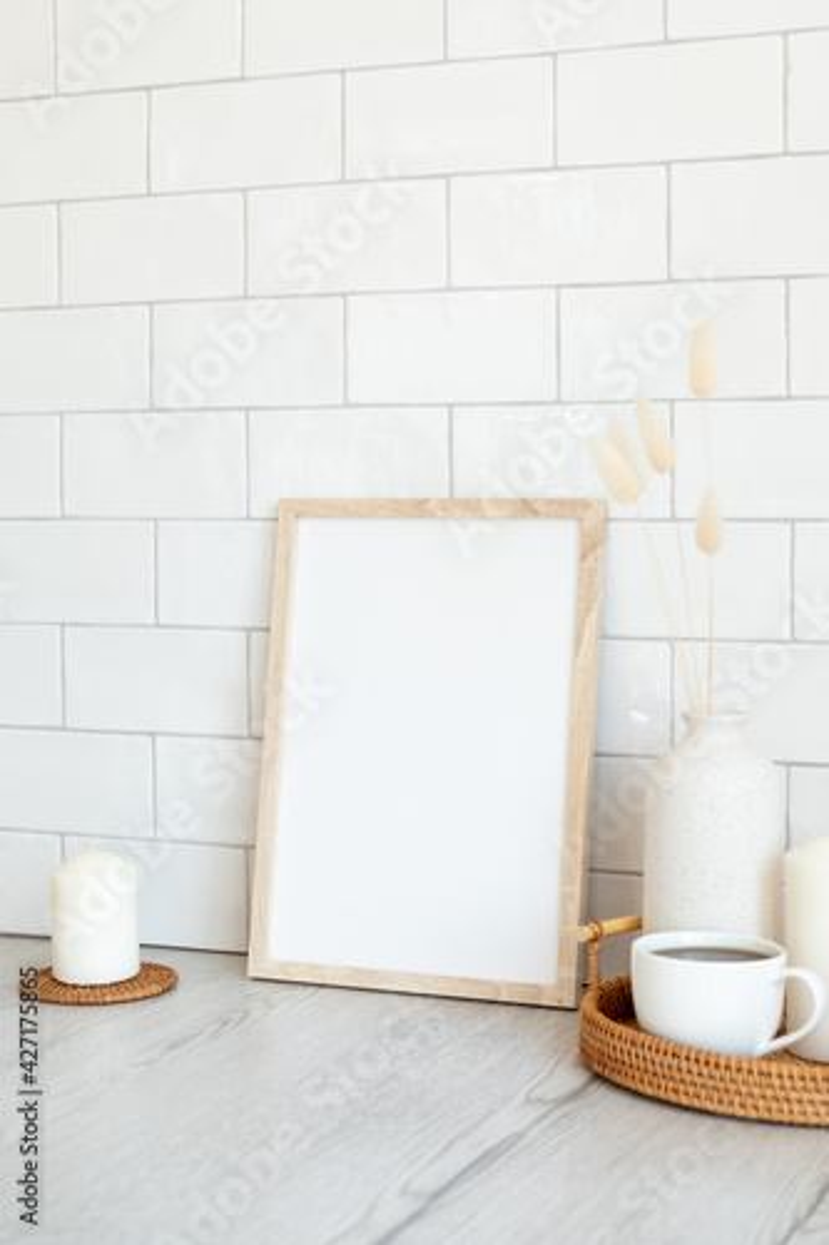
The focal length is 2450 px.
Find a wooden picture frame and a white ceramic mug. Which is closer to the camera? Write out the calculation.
Wooden picture frame: at (429, 748), depth ≈ 169.1 cm
White ceramic mug: at (718, 992), depth ≈ 143.1 cm
Compare the depths: 143.1 < 169.1
Closer to the camera: white ceramic mug
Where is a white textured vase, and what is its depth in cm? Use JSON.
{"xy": [715, 835], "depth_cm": 152.4}
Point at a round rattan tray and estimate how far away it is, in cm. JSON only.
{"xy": [110, 992], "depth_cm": 166.5}
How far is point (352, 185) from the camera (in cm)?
173.5
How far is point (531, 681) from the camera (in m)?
1.67
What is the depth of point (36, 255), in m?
1.82
